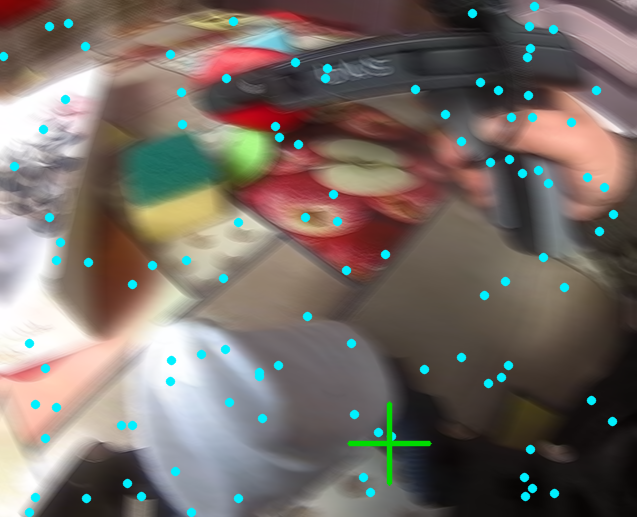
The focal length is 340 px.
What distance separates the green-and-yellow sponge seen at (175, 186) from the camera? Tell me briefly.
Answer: Roughly 15 centimeters.
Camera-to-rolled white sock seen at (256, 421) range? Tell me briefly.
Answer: Approximately 6 centimeters.
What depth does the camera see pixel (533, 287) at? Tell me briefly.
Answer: 17 centimeters or so.
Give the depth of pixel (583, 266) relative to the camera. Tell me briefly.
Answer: Approximately 19 centimeters.
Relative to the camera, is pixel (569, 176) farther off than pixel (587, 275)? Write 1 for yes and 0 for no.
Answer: 0
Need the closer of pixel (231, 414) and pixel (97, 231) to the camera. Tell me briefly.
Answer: Closer: pixel (231, 414)
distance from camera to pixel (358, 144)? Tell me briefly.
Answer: Looks like 23 centimeters.
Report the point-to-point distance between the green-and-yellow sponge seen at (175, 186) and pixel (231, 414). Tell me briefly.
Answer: It comes to 12 centimeters.
